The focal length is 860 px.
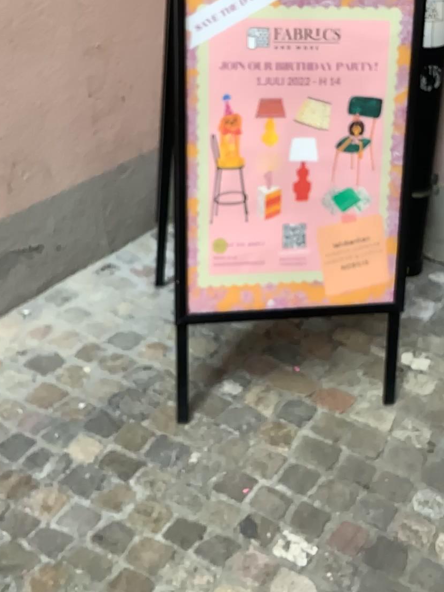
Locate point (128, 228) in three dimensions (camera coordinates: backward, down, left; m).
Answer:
(-3.12, -0.25, 0.34)

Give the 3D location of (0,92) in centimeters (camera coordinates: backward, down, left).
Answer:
(-237, -56, 61)

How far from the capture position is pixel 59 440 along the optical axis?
2211 mm

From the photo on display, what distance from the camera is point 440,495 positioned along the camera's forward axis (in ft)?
6.93

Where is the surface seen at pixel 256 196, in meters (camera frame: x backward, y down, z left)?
(-2.19, -0.25, -0.09)

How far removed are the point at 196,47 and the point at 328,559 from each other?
122 centimetres

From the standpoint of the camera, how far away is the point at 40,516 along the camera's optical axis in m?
1.99

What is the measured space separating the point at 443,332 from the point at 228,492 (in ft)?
3.41

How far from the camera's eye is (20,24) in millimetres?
2351

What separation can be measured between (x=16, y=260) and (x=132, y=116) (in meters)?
0.65

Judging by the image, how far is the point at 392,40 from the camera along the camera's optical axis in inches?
84.3

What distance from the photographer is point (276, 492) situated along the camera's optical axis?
82.2 inches

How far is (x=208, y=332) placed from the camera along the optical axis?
2542 mm

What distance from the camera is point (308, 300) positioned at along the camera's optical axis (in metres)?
2.28

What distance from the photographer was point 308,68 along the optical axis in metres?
2.12

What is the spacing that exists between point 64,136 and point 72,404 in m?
0.85
